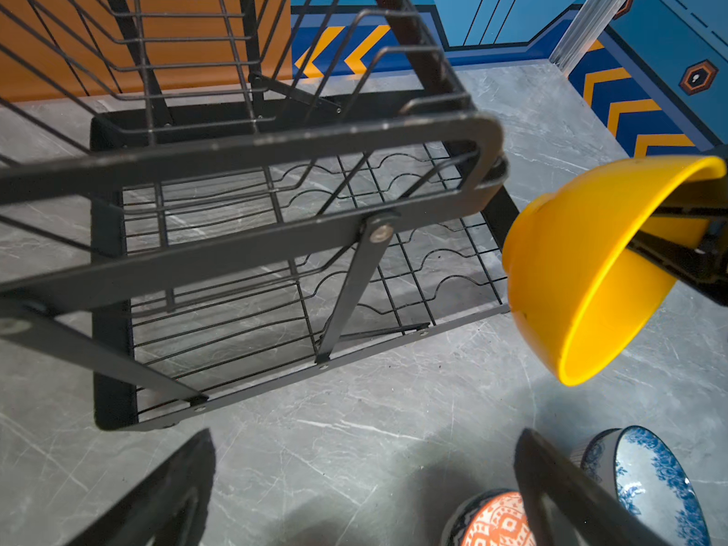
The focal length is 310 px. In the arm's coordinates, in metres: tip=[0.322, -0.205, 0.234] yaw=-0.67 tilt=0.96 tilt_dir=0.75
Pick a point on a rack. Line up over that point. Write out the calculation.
Rack: at (318, 250)
Spot straight below the gripper: (317, 445)
Gap right in the image ≈ -0.018 m
Gap up in the image ≈ 0.053 m
Image right, in the arm's axes = (cos(yaw), sin(yaw)) = (cos(-0.67), sin(-0.67)) = (0.784, -0.621)
Image up, in the arm's axes = (-sin(yaw), cos(yaw)) = (0.621, 0.784)
Move = gap right × image right + gap up × image up = -0.018 × (0.784, -0.621) + 0.053 × (0.621, 0.784) = (0.019, 0.053) m
Target = tip + move = (0.322, -0.205) + (0.019, 0.053) = (0.341, -0.152) m
Distance to move = √(0.019² + 0.053²) = 0.056 m
Already lined up (within 0.02 m)? 0.056 ≥ 0.02, so no
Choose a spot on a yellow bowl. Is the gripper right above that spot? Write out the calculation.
Yellow bowl: at (585, 292)
Spot straight below the gripper: (317, 445)
Gap right in the image ≈ 0.082 m
Gap up in the image ≈ 0.047 m
Image right, in the arm's axes = (cos(yaw), sin(yaw)) = (cos(-0.67), sin(-0.67)) = (0.784, -0.621)
Image up, in the arm's axes = (-sin(yaw), cos(yaw)) = (0.621, 0.784)
Move = gap right × image right + gap up × image up = 0.082 × (0.784, -0.621) + 0.047 × (0.621, 0.784) = (0.093, -0.014) m
Target = tip + move = (0.322, -0.205) + (0.093, -0.014) = (0.415, -0.219) m
Distance to move = √(0.093² + (-0.014)²) = 0.094 m
Lined up (within 0.02 m)? 0.094 ≥ 0.02, so no
